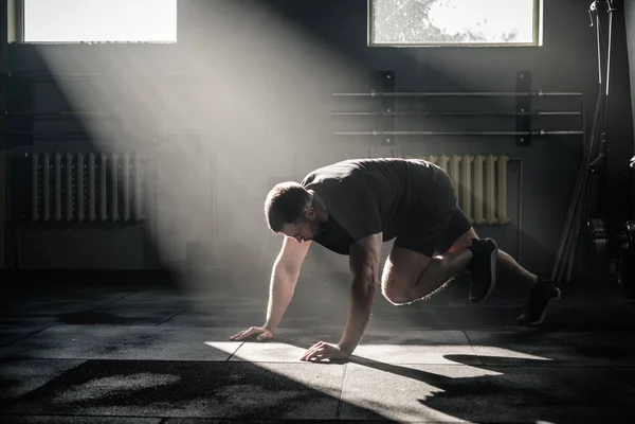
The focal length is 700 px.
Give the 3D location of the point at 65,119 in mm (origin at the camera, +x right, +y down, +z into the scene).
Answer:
(-2173, -797, 5992)

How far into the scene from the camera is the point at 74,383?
2375 mm

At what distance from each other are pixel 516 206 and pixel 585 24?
157 cm

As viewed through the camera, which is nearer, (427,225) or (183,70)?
(427,225)

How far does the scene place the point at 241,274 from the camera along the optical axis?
18.9ft

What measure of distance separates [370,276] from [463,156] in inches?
134

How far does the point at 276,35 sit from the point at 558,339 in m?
3.68

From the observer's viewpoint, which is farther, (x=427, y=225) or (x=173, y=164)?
(x=173, y=164)

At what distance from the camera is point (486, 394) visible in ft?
7.23

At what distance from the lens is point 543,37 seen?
5.69 metres

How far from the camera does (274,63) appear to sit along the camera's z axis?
580cm

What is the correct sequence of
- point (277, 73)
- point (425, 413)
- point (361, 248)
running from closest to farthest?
1. point (425, 413)
2. point (361, 248)
3. point (277, 73)

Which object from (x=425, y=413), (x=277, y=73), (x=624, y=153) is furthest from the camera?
(x=277, y=73)

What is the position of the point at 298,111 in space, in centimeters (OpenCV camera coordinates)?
(-15, -83, 580)

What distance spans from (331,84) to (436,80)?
0.86 meters

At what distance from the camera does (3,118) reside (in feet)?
19.8

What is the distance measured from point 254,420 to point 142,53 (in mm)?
4656

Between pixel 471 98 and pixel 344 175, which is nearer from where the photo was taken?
pixel 344 175

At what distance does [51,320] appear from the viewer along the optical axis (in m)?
3.63

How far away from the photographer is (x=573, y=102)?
5660 mm

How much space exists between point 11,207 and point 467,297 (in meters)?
3.99

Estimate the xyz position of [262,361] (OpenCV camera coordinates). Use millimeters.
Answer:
(-208, 572, 2660)

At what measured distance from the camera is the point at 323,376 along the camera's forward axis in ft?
7.95
